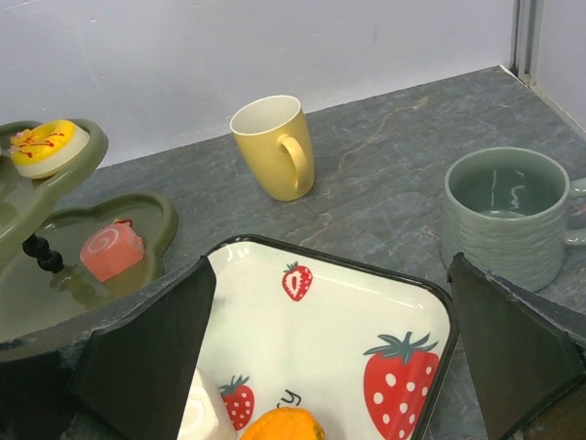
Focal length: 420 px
### How big is the depth gap between the surface at 154,139 and the surface at 566,90?
Approximately 17.5 cm.

### Which is nearer in depth, the surface at 45,97 or the surface at 81,232?
The surface at 81,232.

### the depth at the surface at 267,371?
Approximately 34.6 cm.

